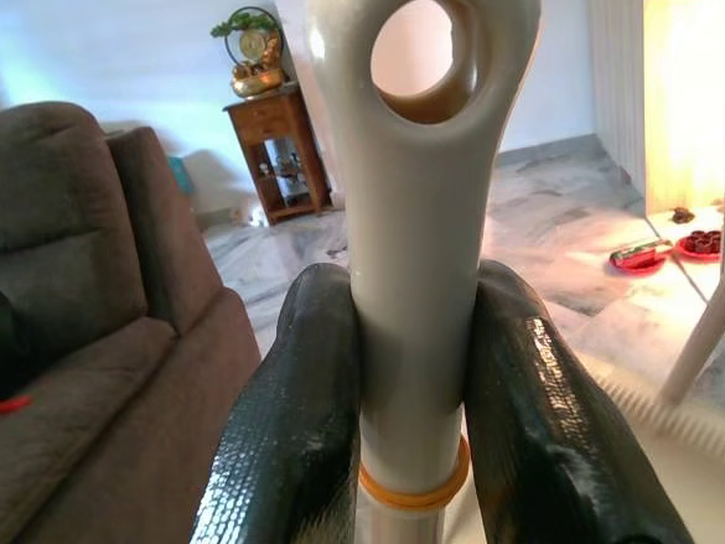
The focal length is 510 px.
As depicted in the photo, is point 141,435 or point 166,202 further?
point 166,202

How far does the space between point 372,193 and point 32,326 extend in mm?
903

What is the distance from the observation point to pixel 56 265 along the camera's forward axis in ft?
2.660

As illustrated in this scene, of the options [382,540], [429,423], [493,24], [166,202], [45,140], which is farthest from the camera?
[166,202]

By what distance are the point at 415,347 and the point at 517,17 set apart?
0.158 feet

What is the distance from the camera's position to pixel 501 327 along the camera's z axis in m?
0.075

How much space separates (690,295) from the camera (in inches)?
52.58

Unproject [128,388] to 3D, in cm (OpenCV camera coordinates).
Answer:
(-36.8, 18.3, 79.4)

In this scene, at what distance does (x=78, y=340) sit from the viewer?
2.704ft

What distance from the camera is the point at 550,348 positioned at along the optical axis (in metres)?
0.071

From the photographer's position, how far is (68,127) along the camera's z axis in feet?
2.692

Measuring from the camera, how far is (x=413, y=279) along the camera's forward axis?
0.073 metres

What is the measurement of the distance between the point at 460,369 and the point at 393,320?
17mm

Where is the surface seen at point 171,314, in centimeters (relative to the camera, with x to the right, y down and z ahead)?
(-34.8, 7.7, 92.0)

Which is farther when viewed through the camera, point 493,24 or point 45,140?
point 45,140

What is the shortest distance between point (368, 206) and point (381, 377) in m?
0.031

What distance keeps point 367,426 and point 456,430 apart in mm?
18

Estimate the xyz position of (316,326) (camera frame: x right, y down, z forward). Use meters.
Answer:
(-0.007, 0.008, 0.075)

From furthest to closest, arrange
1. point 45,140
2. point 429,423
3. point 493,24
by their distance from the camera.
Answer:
point 45,140
point 429,423
point 493,24

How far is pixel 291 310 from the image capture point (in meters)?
0.087

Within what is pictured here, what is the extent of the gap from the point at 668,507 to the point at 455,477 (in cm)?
5.3

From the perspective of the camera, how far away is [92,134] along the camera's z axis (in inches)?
33.44

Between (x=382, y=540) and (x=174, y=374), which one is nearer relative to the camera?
(x=382, y=540)
